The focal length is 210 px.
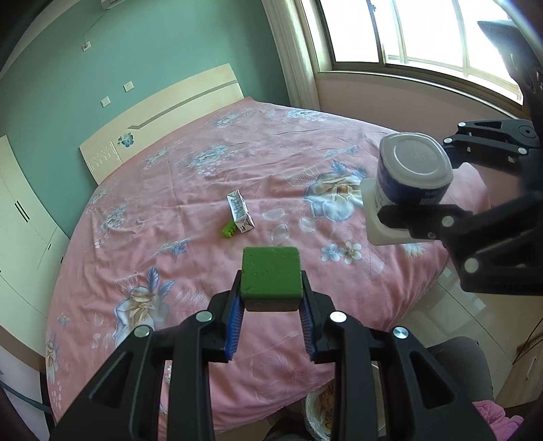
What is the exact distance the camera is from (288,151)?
2.565ft

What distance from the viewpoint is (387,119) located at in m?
1.303

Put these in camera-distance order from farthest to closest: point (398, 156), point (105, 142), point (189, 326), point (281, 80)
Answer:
1. point (281, 80)
2. point (105, 142)
3. point (398, 156)
4. point (189, 326)

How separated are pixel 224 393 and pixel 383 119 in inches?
71.35

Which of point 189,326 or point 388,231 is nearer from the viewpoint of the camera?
point 189,326

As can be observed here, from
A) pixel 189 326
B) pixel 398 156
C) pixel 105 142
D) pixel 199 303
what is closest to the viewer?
pixel 189 326

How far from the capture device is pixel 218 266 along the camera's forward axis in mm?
461

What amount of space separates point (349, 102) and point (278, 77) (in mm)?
1018

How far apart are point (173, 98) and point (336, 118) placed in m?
1.631

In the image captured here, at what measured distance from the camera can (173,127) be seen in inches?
70.99

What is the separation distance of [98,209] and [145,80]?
136.3 centimetres

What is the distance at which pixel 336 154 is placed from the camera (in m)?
0.668

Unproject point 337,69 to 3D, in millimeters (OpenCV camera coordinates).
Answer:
(649, -1497, 1600)

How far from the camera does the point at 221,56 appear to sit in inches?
65.61

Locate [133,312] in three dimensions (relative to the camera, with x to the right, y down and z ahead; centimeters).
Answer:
(-35.8, 23.4, 41.7)

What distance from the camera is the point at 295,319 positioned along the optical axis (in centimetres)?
32.8

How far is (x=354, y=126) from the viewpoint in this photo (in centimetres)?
82.1

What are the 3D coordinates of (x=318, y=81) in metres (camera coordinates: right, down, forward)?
(0.460, -1.379, 1.714)

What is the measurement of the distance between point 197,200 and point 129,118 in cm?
168.5

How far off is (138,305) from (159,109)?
194.3 centimetres

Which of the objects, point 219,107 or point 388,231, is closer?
point 388,231

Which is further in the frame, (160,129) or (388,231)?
(160,129)

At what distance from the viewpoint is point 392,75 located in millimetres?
1057
